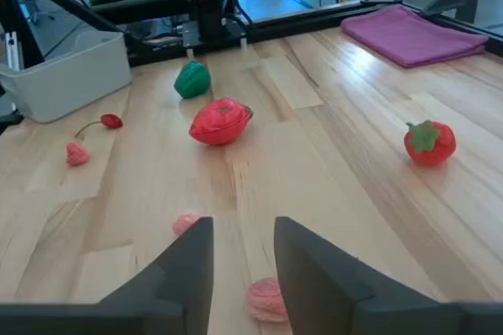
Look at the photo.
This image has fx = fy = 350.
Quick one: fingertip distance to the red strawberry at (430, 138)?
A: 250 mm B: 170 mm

A

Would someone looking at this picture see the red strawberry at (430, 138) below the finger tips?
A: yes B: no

B

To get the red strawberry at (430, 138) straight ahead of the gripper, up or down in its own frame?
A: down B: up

A

